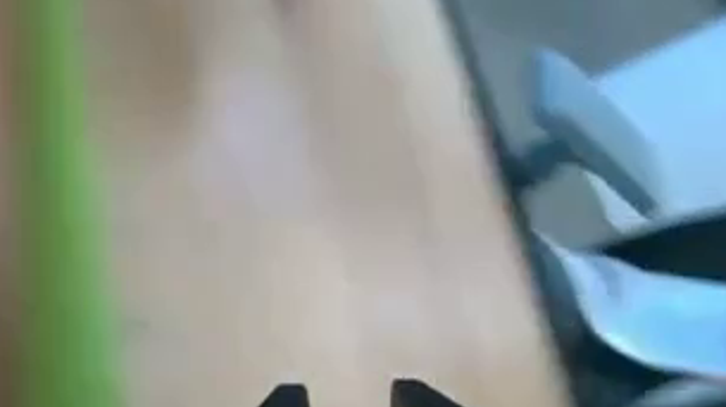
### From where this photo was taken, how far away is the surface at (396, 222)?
0.183 m

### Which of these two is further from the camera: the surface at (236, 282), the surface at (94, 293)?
the surface at (236, 282)

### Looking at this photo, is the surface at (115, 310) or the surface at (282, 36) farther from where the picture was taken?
the surface at (282, 36)

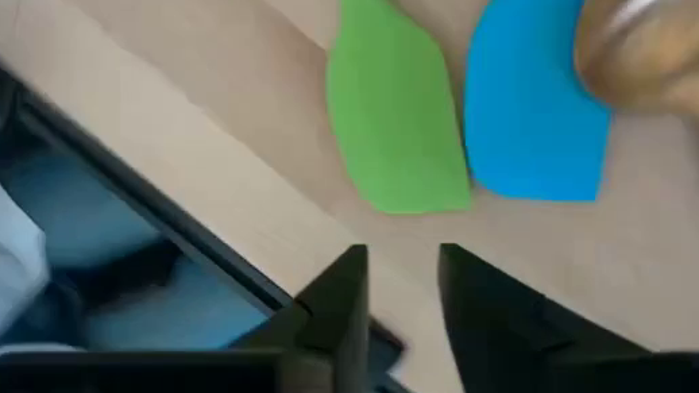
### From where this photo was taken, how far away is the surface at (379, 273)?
0.174 m

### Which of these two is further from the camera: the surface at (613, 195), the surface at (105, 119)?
the surface at (105, 119)

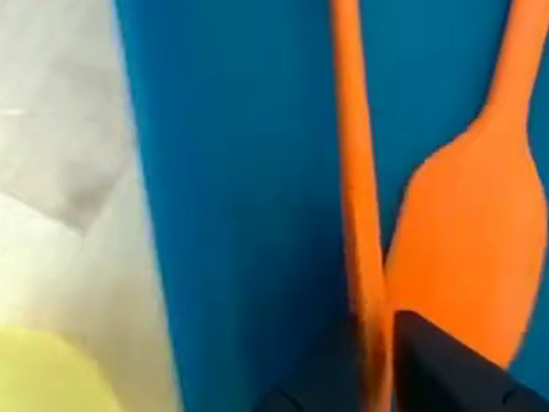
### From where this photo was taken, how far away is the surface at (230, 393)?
0.133 m

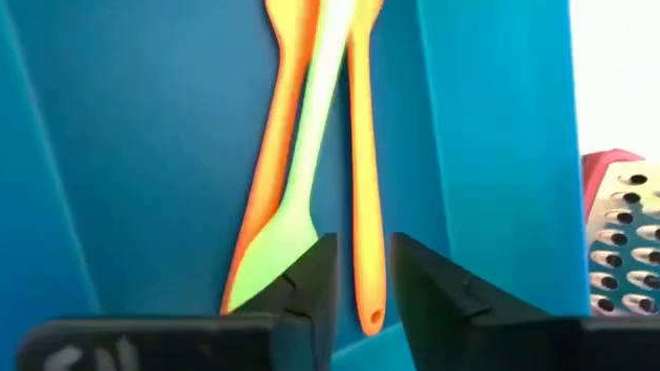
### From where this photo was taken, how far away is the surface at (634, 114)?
0.274 m

